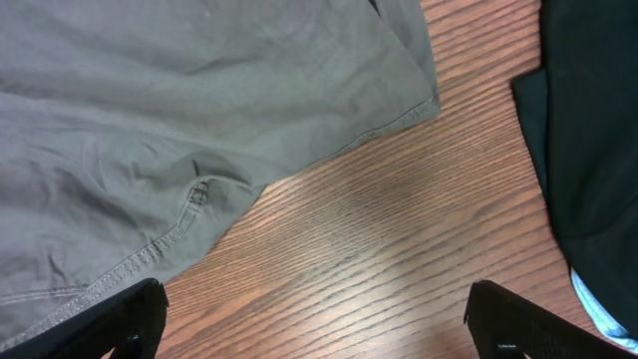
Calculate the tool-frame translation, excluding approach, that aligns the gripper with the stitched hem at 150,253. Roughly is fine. It's 6 inches to the left and 4 inches down.
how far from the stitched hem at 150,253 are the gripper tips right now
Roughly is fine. My estimate: 9 inches.
